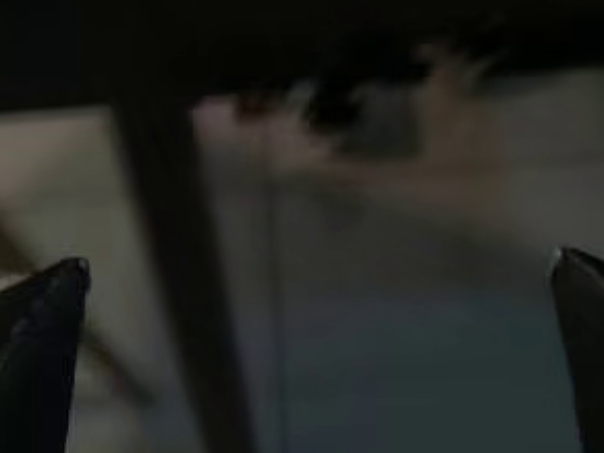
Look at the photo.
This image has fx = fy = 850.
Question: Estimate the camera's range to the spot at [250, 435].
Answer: ~30.8 inches

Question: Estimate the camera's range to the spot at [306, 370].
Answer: ~37.9 inches

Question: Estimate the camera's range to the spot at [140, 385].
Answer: ~37.6 inches

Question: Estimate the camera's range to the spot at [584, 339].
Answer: ~4.1 inches

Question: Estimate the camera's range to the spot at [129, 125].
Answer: ~17.8 inches

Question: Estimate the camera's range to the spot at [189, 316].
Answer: ~24.3 inches

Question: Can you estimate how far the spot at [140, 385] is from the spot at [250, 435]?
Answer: ~8.6 inches

